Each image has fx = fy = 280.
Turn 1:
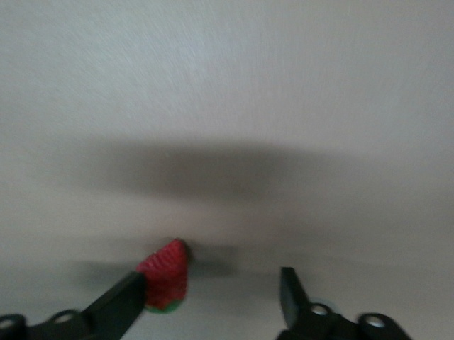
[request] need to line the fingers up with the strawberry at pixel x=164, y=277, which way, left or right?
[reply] Horizontally, the strawberry at pixel x=164, y=277 is offset from the gripper to the left.
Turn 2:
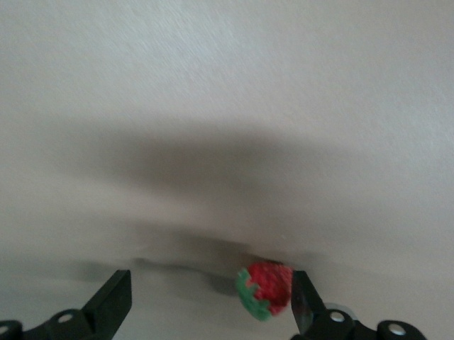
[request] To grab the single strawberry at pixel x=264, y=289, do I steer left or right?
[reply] To center on the single strawberry at pixel x=264, y=289, the arm must translate right.
